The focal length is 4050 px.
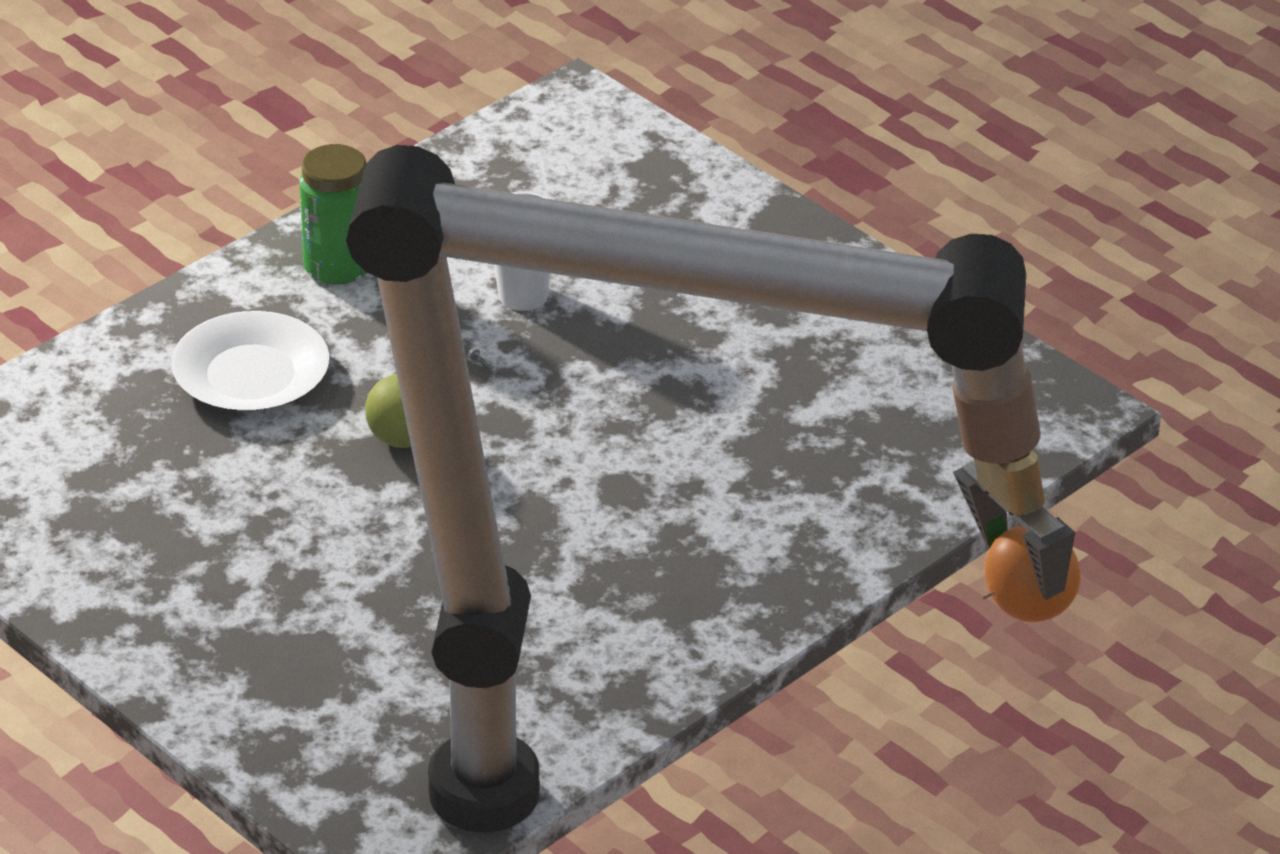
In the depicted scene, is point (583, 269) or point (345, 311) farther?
point (345, 311)

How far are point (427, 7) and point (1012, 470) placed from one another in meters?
2.930

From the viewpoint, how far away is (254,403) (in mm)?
3659

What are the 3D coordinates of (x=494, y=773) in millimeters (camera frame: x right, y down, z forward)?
(-117, 278, 3247)

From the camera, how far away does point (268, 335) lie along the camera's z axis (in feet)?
12.271

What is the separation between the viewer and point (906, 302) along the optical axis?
2.906 metres

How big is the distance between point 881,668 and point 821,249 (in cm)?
188.0

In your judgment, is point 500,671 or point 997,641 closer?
point 500,671

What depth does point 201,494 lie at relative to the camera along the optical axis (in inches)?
140.97

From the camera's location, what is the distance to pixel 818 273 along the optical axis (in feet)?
9.527

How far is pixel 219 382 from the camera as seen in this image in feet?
12.121

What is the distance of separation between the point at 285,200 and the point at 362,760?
219.2 cm

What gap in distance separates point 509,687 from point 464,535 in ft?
0.562

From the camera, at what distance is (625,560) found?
138.63 inches

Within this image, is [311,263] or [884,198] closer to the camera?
[311,263]

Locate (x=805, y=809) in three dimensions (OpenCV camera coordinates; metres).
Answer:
(0.186, 0.431, 4.562)

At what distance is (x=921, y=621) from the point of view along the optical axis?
4.805 m
